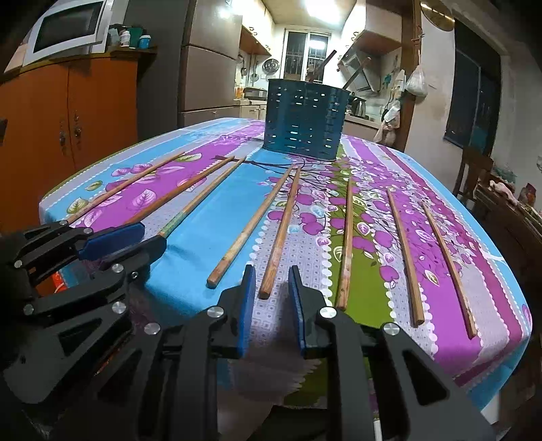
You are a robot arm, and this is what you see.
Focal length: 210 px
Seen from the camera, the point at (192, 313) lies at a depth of 0.105 m.
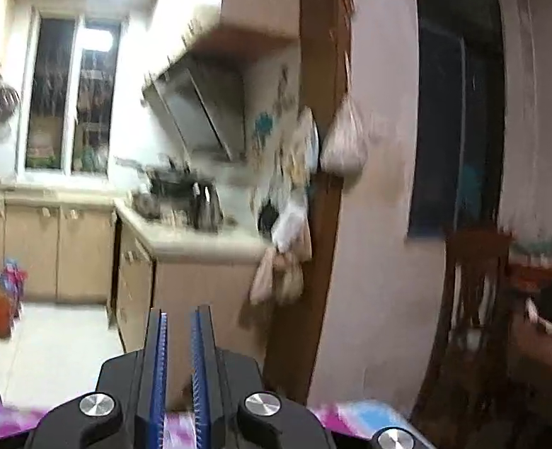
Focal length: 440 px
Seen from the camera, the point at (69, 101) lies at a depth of 3.038 m.
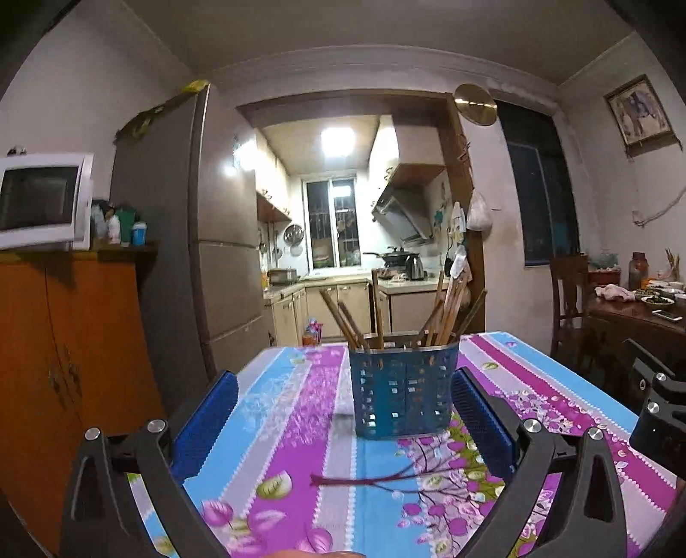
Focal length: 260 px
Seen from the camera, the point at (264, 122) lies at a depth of 1.561 m.
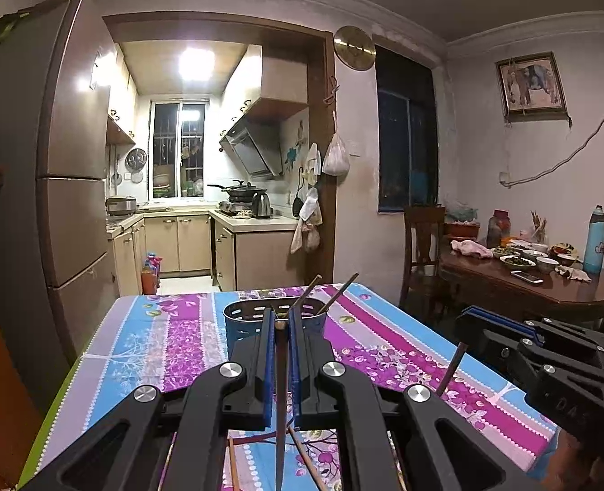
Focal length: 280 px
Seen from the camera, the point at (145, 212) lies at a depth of 2.772 m.
